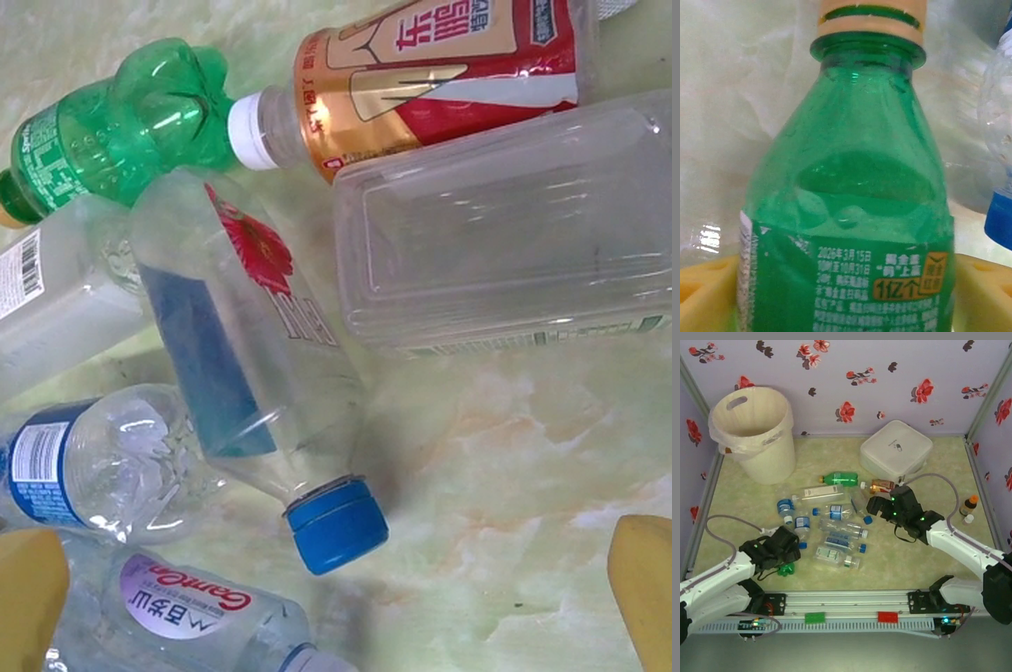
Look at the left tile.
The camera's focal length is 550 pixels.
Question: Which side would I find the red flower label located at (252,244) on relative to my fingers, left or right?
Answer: left

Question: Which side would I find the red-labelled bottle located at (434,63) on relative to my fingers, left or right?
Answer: right

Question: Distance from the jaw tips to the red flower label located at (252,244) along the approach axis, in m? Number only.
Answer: 0.130

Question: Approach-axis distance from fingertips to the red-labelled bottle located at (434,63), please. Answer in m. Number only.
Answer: 0.110

